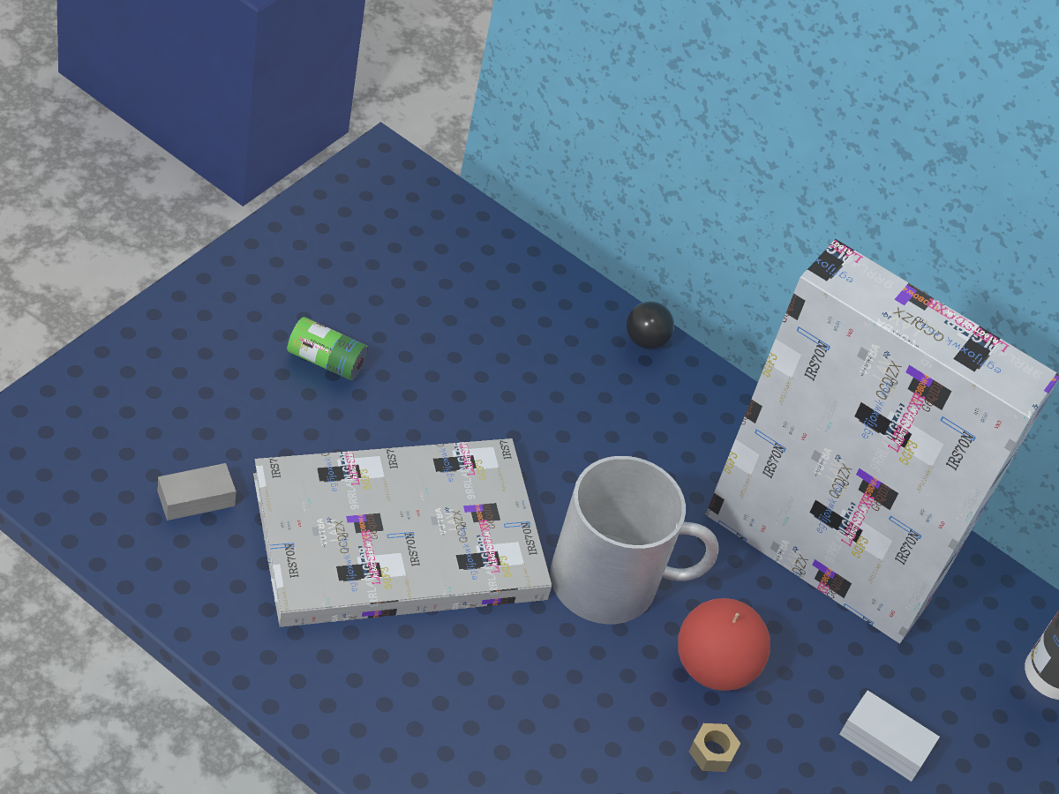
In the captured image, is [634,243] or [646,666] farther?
[634,243]

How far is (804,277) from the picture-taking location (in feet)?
4.752

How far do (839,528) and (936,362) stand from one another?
8.54 inches

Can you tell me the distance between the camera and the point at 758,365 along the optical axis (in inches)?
80.44

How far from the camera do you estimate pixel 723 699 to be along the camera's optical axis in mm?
1566

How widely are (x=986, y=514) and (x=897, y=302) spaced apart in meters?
0.570

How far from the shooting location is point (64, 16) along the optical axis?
3102 millimetres

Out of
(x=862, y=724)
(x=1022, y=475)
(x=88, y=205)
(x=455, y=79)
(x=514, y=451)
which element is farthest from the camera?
(x=455, y=79)

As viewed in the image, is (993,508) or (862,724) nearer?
(862,724)

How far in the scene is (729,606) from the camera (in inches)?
60.78

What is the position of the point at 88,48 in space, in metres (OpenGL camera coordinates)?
(-0.690, 0.546, -3.110)

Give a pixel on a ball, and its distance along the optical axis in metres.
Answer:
(650,325), 1.754 metres

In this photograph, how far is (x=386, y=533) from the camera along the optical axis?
1.588 m

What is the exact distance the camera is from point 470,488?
163.0 centimetres

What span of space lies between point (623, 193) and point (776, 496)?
517 mm

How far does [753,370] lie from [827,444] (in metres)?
0.519

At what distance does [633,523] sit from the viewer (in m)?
1.623

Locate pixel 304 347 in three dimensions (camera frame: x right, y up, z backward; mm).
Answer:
(-192, 42, -1691)

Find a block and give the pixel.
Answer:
(889,735)
